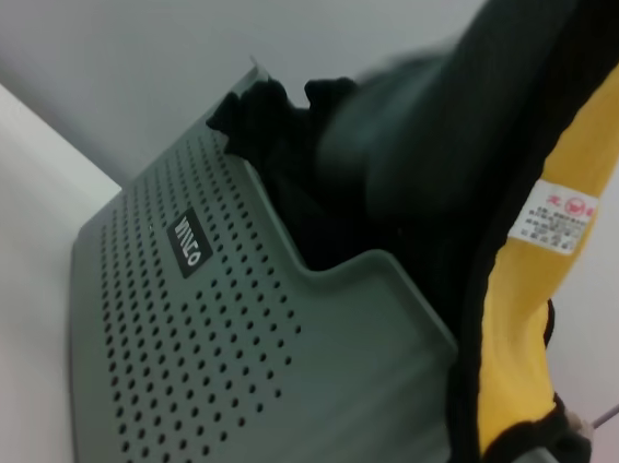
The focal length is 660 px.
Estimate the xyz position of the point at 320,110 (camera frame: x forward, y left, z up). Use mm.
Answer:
(429, -7, 78)

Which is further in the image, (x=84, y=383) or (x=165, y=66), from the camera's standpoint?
(x=165, y=66)

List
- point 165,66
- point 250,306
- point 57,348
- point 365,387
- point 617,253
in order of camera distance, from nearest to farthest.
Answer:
point 365,387 → point 250,306 → point 57,348 → point 617,253 → point 165,66

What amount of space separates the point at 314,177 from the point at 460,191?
0.433ft

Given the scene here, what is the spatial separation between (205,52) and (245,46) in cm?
4.0

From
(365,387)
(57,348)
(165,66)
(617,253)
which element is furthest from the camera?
(165,66)

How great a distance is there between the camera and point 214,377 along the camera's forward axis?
30.6 cm

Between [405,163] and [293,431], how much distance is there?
0.384ft

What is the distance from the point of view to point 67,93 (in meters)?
0.642

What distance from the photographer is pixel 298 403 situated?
27.2 centimetres

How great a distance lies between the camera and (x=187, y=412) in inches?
11.99

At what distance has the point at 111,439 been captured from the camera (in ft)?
1.070

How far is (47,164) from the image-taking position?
1.880 ft

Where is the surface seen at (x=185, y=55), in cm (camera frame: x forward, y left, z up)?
(64.7, 12.0, 17.1)

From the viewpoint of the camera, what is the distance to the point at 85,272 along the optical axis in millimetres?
435

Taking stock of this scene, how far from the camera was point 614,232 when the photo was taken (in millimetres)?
541

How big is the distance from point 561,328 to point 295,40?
368 mm

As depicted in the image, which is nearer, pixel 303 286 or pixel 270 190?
pixel 303 286

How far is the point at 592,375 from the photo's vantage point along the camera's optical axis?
19.02 inches

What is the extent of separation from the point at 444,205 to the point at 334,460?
0.108 m

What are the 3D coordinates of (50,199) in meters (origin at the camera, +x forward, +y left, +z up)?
(0.529, 0.205, 0.026)

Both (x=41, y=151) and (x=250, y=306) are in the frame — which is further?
(x=41, y=151)

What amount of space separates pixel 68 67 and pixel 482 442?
21.61 inches
